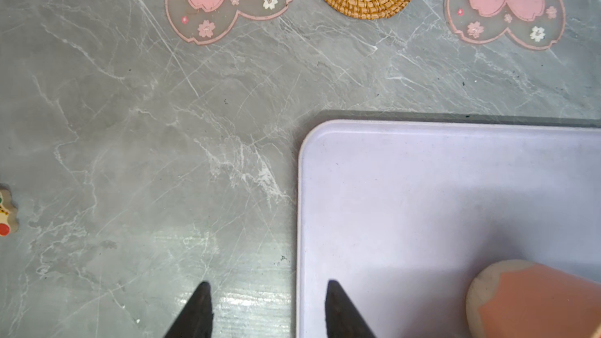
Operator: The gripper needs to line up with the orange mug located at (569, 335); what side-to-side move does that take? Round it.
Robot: 0.17 metres right.
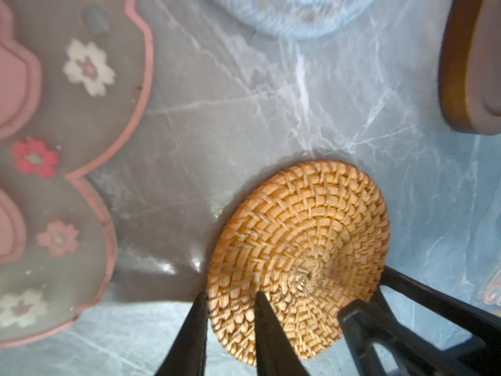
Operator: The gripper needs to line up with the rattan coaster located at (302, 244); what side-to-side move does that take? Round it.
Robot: 0.03 metres right.
